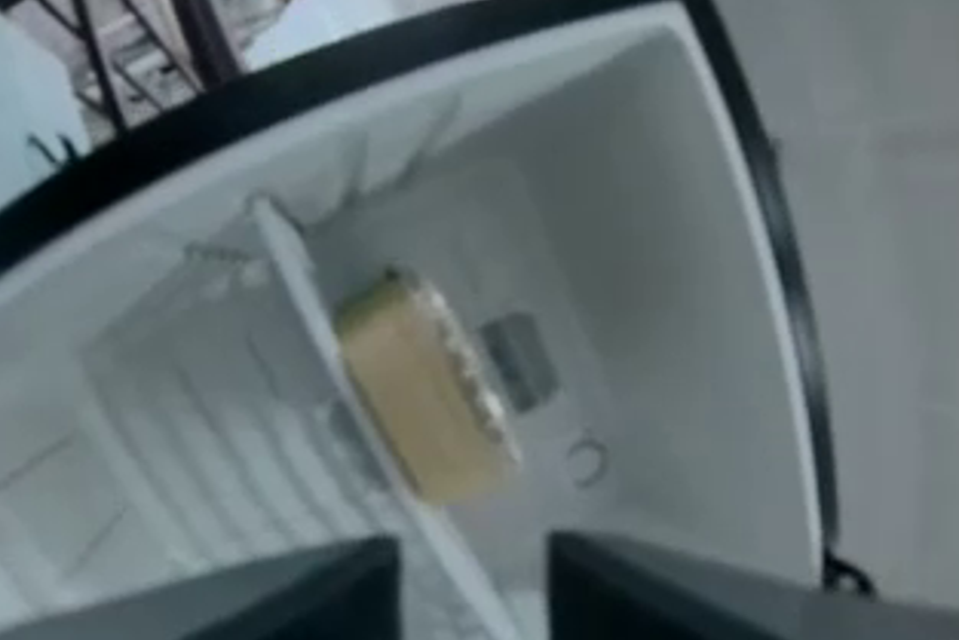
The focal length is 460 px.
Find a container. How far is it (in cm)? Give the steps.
Location: (424, 390)
Edge pixels: (371, 418), (482, 357)
Size in pixels = √((482 - 371)² + (418 - 357)²) = 127 px
Real size ≈ 5.3 cm
Depth = focal length × real size / size in pixels = 460 × 5.3 / 127 = 19.2 cm
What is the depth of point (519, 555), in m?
0.390
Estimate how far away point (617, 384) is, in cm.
36.9
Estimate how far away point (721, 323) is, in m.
0.233
